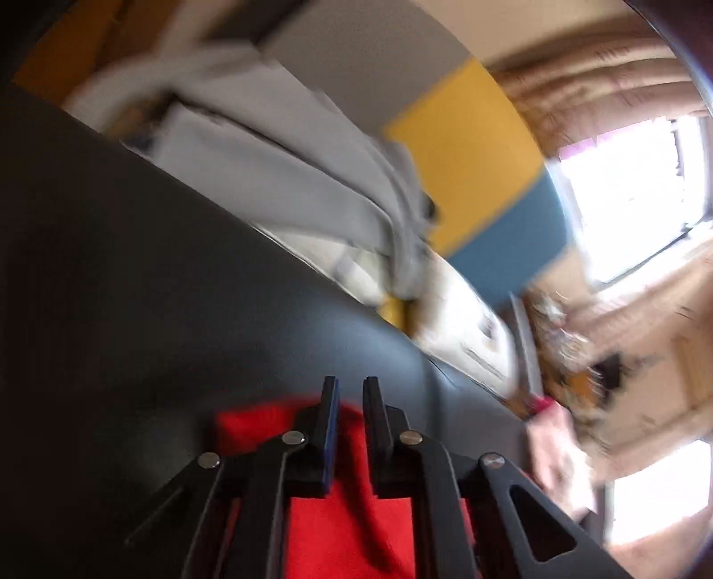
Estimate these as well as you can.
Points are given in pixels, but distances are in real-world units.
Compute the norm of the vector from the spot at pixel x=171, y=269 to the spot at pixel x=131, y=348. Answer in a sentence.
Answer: The distance separating the spot at pixel x=171, y=269 and the spot at pixel x=131, y=348 is roughly 50 mm.
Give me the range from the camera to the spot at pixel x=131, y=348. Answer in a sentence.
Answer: From the viewpoint of this photo, the spot at pixel x=131, y=348 is 100 mm away.
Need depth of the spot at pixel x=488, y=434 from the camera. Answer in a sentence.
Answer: Measured from the camera, the spot at pixel x=488, y=434 is 293 mm away.
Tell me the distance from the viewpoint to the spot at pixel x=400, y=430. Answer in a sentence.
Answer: The scene depth at the spot at pixel x=400, y=430 is 87 mm.
